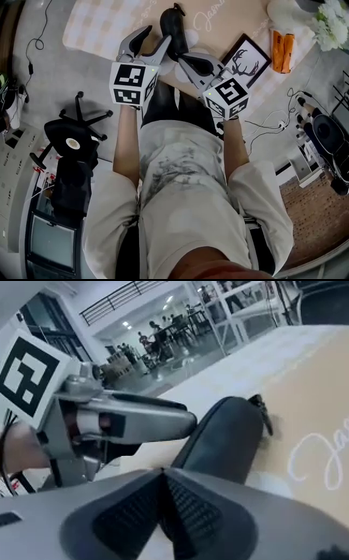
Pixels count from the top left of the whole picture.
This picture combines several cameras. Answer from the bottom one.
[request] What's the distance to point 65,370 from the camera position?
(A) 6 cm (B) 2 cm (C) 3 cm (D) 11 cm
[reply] (D)
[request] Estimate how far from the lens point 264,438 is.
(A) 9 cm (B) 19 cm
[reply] (B)
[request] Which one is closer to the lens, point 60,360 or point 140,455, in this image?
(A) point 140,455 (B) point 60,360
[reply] (B)
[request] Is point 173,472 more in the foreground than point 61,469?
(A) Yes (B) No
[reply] (A)
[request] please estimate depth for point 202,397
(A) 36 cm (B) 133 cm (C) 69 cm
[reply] (A)
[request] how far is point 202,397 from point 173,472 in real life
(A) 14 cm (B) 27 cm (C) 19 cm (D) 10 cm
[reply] (B)
